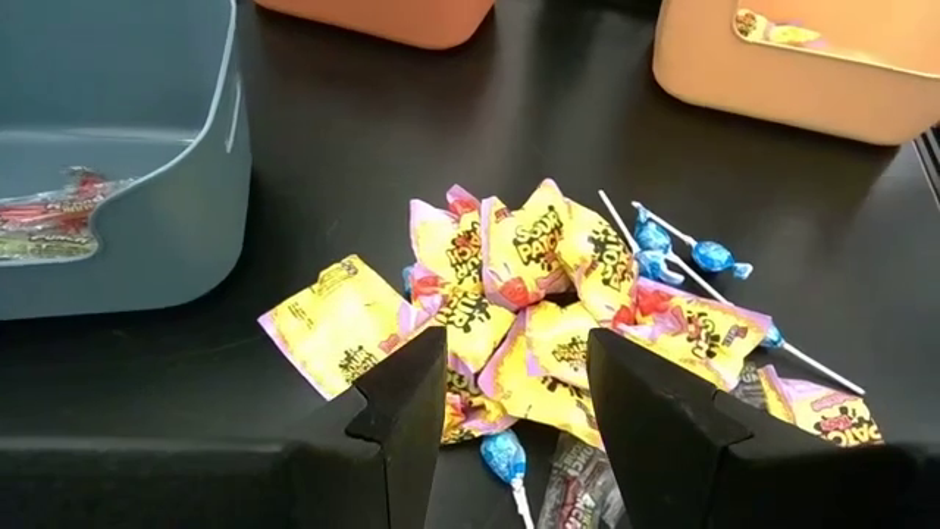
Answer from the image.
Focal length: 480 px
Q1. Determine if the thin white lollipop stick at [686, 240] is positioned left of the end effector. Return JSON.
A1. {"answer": false}

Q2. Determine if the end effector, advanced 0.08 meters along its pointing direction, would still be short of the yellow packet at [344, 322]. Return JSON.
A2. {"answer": true}

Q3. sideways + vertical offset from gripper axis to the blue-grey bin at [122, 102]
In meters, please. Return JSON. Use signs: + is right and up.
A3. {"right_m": -0.261, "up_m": 0.053}

